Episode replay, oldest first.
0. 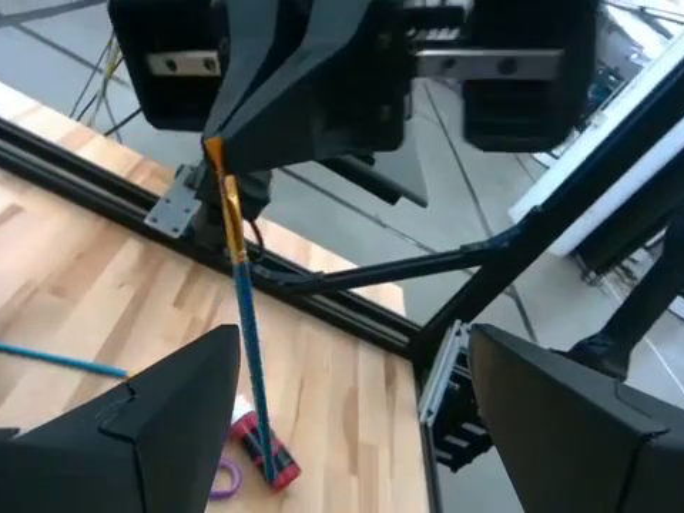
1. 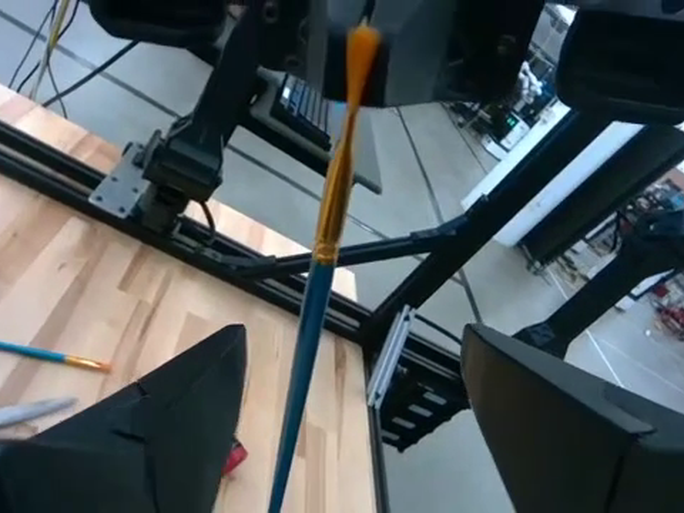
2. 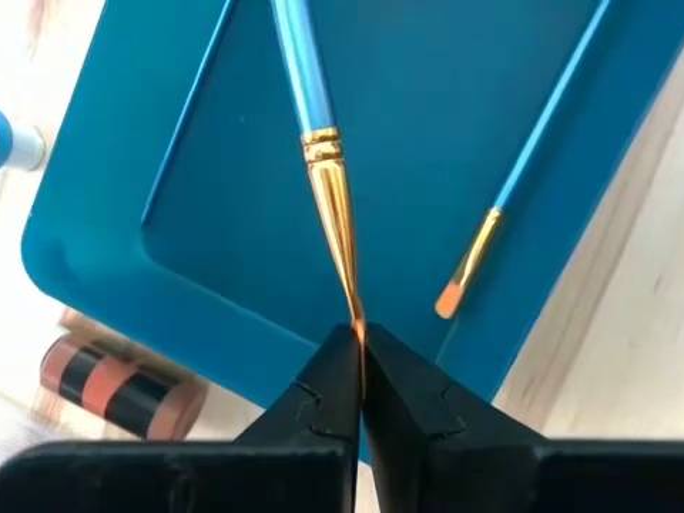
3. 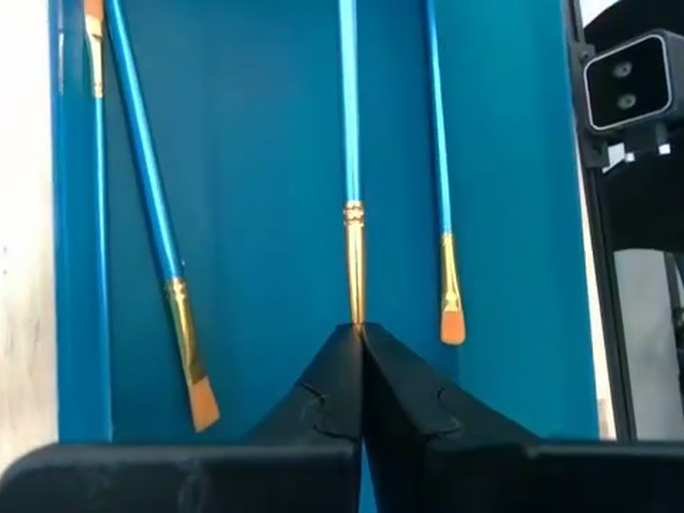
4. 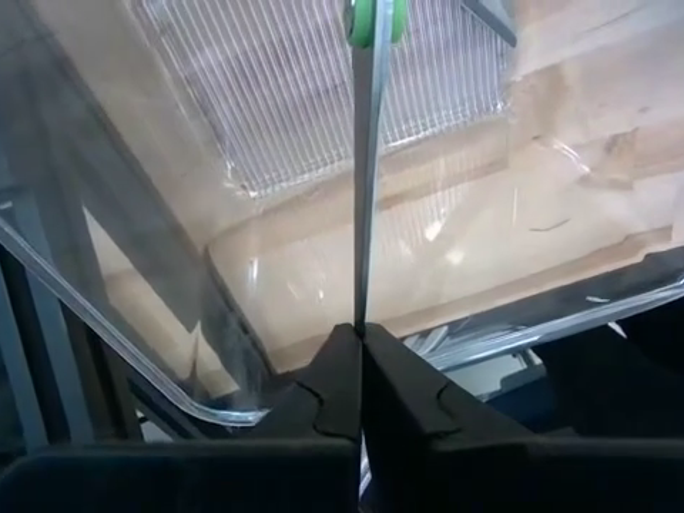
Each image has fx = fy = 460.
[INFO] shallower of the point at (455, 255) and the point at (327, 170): point at (327, 170)
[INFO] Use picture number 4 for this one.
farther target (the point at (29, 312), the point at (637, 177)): point at (637, 177)
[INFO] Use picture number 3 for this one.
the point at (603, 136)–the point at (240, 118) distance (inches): 8.7
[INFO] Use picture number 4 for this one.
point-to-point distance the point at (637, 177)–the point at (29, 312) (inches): 10.3
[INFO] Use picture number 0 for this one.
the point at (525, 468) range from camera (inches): 3.4
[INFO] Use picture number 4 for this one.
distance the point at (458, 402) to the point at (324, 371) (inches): 0.9
